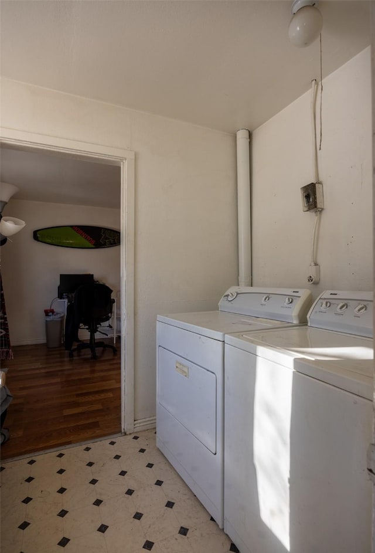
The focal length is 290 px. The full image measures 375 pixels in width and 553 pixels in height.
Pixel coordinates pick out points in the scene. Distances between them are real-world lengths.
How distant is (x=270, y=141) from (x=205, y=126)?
1.76 feet

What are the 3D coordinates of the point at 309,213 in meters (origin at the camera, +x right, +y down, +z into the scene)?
(0.80, -0.42, 1.89)

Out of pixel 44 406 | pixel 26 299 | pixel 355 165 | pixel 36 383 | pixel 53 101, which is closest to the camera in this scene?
pixel 355 165

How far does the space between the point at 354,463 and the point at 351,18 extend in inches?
71.4

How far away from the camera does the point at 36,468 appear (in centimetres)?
168

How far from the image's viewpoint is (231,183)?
2459 mm

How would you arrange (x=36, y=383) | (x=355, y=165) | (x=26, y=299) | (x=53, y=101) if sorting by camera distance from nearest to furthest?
(x=355, y=165)
(x=53, y=101)
(x=36, y=383)
(x=26, y=299)

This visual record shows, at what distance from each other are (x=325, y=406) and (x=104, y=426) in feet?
6.11

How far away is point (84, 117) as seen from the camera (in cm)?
196

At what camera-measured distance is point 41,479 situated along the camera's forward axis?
1583mm

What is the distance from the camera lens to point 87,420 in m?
2.25

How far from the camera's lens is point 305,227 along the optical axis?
1924 mm

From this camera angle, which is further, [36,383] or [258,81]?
[36,383]

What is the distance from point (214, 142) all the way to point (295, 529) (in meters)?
2.41

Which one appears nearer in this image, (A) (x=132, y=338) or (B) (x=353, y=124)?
(B) (x=353, y=124)

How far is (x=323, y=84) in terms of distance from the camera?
1.77 meters

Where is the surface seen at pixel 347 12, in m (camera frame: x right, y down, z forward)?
(0.73, -1.20, 1.31)

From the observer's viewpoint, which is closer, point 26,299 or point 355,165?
point 355,165

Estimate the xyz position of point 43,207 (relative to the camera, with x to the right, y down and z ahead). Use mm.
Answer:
(-2436, -1156, 4859)

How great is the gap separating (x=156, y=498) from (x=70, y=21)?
92.9 inches

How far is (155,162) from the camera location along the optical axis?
2.17m

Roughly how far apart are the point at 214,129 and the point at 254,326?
68.3 inches

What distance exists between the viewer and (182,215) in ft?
7.43
